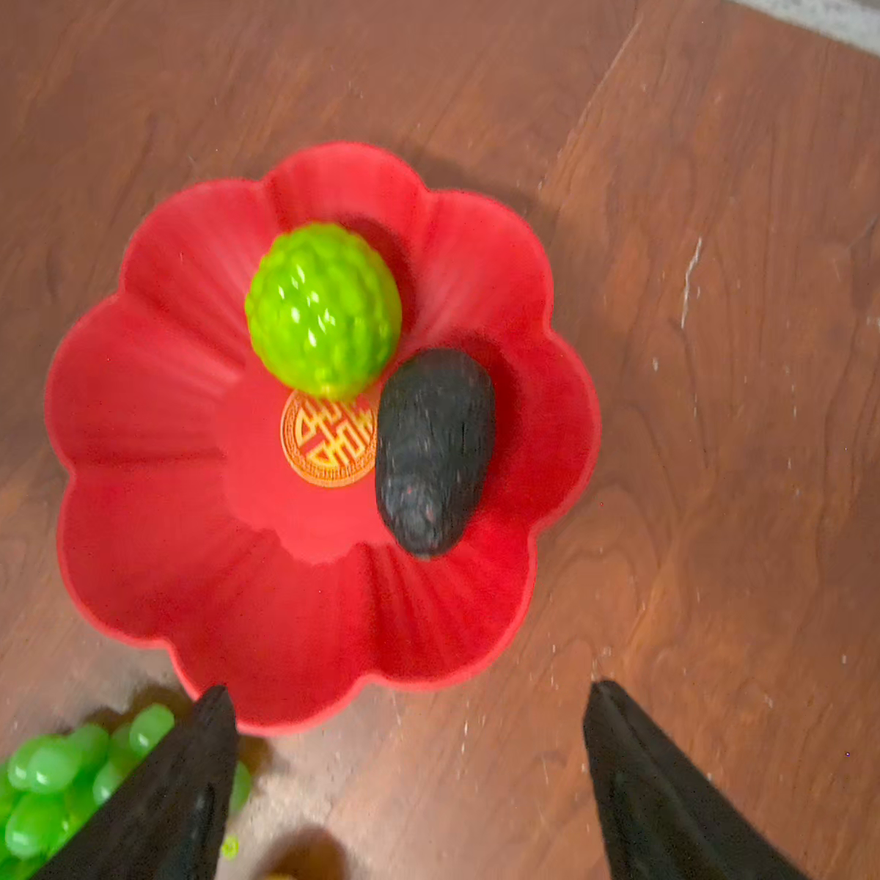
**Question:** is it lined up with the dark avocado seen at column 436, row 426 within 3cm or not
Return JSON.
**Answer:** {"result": true}

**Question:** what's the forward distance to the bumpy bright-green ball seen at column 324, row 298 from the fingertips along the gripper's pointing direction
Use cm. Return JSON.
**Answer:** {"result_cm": 15.8}

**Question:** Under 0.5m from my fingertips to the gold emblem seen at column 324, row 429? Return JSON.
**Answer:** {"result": true}

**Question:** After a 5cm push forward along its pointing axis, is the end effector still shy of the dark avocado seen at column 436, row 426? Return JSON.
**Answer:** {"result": true}

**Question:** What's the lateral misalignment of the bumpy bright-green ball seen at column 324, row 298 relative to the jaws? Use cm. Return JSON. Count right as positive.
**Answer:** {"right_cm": -3.5}

